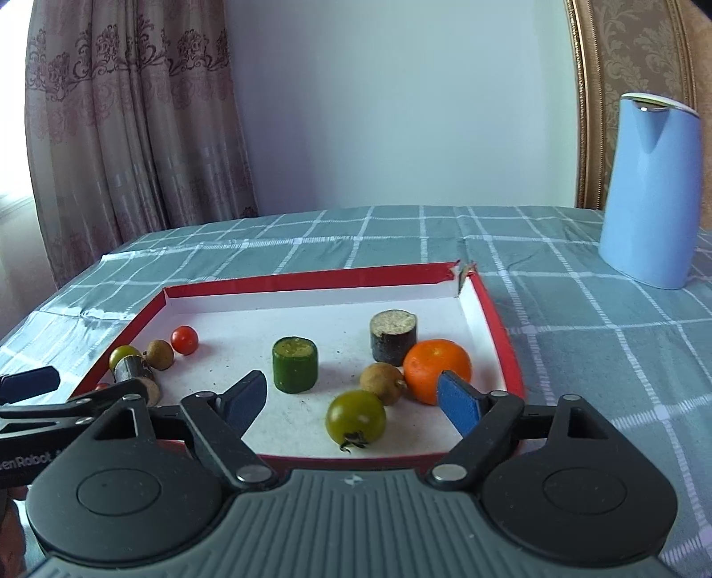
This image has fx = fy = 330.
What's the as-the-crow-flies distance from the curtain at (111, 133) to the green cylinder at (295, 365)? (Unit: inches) I'd say 37.4 in.
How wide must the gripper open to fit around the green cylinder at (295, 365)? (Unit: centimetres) I'd put it at 3.1 cm.
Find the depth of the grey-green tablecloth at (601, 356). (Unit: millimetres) Somewhere near 207 mm.
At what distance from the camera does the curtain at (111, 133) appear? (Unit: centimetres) Looks like 68.1 cm.
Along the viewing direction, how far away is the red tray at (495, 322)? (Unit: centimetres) It's 21.8 cm away.
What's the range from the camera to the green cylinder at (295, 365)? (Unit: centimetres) Close to 21.4 cm.
